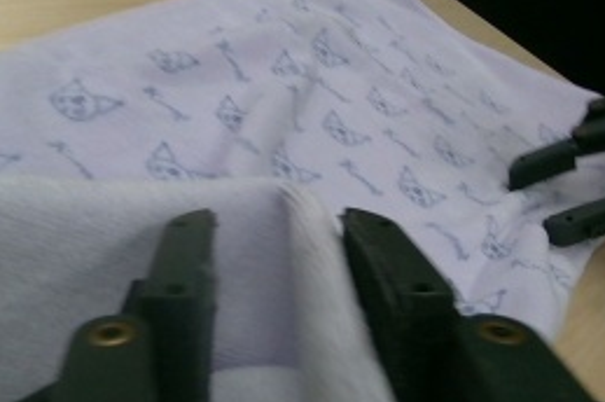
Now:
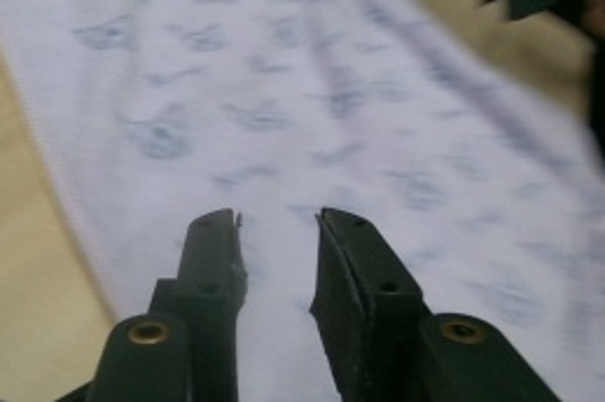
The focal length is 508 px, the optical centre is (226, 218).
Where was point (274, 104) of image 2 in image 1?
[437, 191]
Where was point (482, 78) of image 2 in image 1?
out of view
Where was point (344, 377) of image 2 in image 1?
on the gripper
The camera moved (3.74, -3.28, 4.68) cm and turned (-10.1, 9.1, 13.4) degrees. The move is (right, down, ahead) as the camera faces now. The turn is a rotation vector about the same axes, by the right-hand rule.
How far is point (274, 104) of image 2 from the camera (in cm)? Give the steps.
In image 1: (437, 191)
Lens distortion: small
Corrected for the turn = (437, 191) rotated by (10.1, -9.1, -13.4) degrees = (331, 65)
Shift in x = 331 - 274 = 57 px
Pixels from centre = 331 - 226 = 105 px
Depth = (focal length × move right - pixels from centre × move ahead) / shift = (508 × 3.74 - 105 × 4.68) / 57 = (1899.92 - 491.4) / 57 = 1408.52 / 57 = 24.7 cm
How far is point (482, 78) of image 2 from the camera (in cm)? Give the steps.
In image 1: out of view, so can't triangulate
Estimated depth ≈ 32.6 cm
